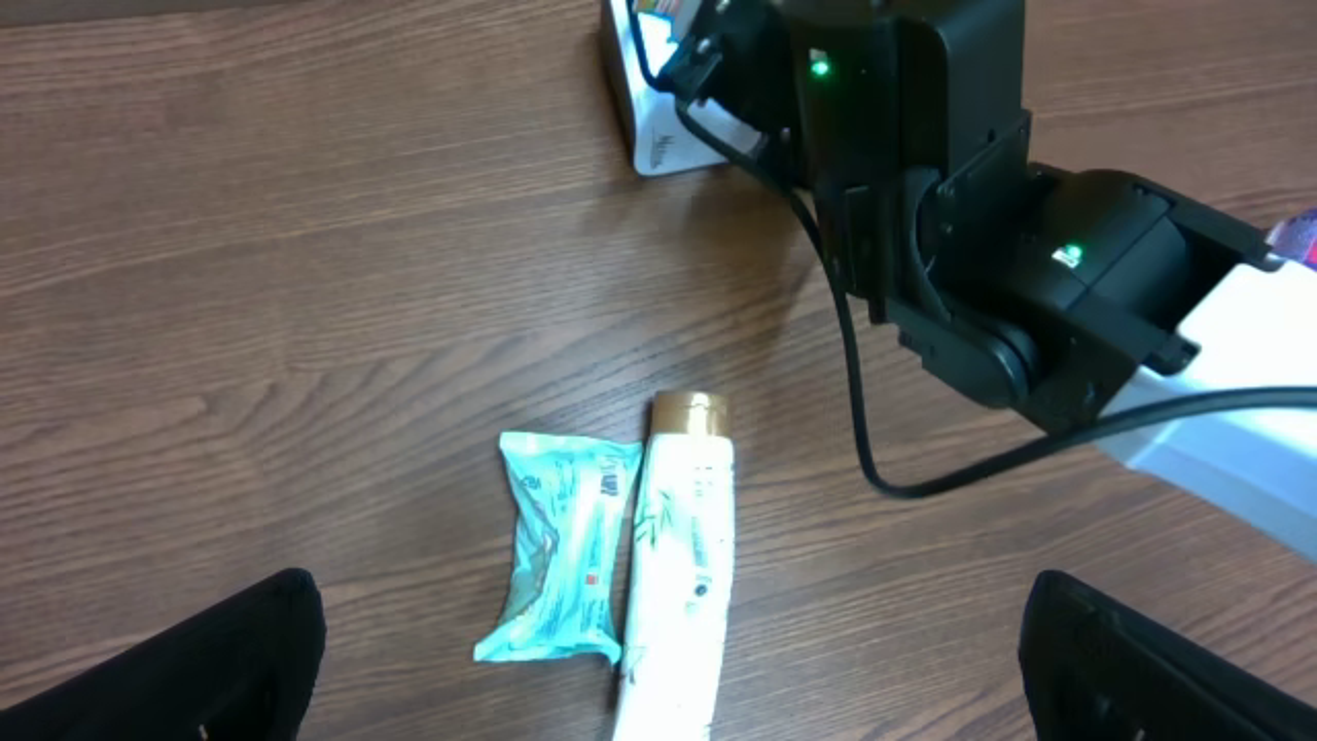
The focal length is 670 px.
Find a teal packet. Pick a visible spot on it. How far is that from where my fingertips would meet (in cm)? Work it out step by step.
Where the fingertips would meet: pixel (655, 609), depth ≈ 9.5 cm
Teal packet: pixel (568, 472), depth ≈ 38.1 cm
Forward = object depth - fingertip depth = 38.1 - 9.5 = 28.6 cm
Right of the fingertips ≈ -5.2 cm
Down from the fingertips ≈ 2.3 cm
Straight-line distance = √(forward² + right² + down²) = √(28.6² + (-5.2)² + 2.3²) = 29.2 cm
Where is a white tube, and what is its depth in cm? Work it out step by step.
Pixel: (684, 505)
Edge pixels: (633, 564), (731, 574)
Size in the image = √((731 - 633)² + (574 - 564)²) = 99 px
Actual size ≈ 5.5 cm
Distance = focal length · actual size / size in the image = 670 · 5.5 / 99 = 37.2 cm
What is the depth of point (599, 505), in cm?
37.8
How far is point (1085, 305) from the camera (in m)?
0.205
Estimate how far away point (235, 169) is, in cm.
41.7
